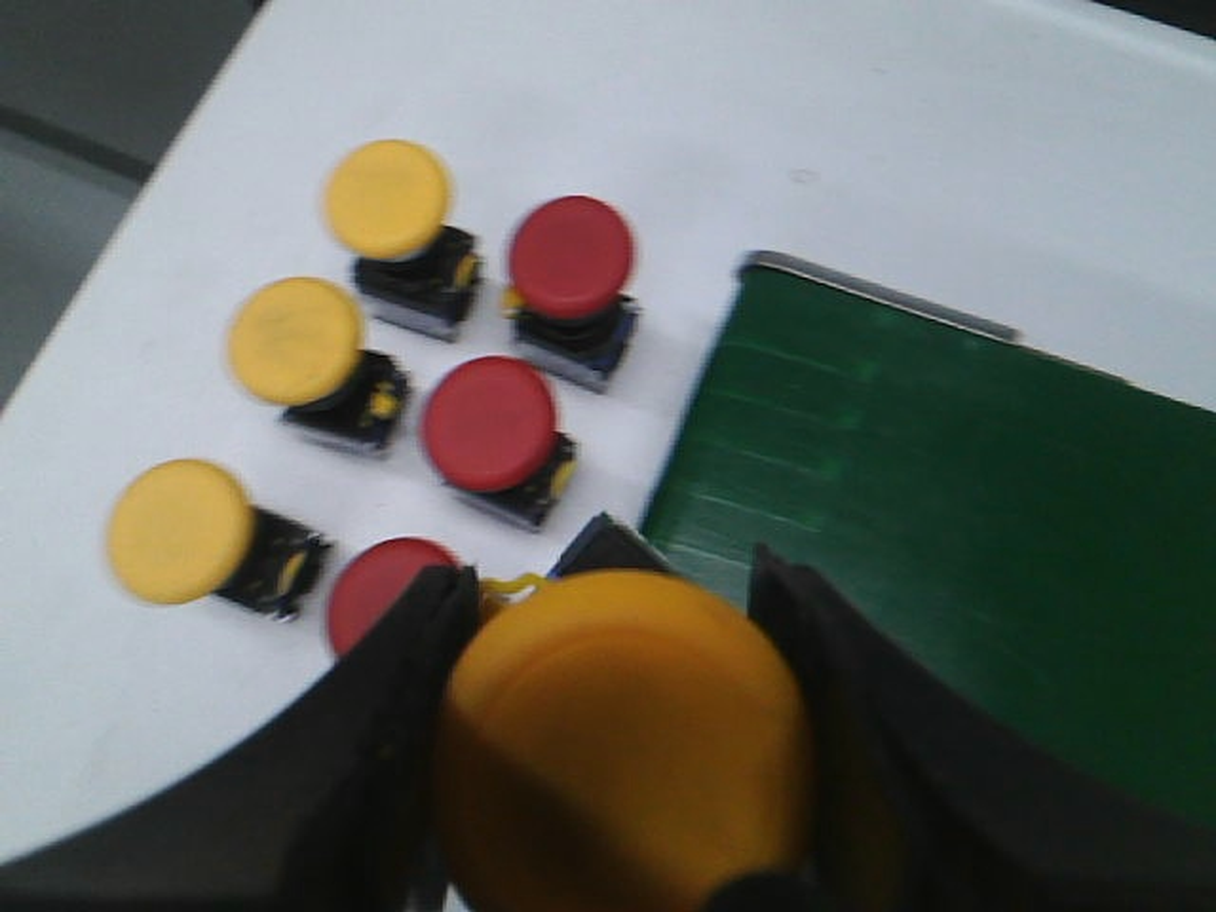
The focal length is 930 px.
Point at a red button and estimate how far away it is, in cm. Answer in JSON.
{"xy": [572, 247], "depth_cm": 26.7}
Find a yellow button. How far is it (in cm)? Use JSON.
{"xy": [183, 517], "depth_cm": 24.8}
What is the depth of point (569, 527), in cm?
31.9
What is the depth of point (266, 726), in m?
0.08
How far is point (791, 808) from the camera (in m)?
0.09
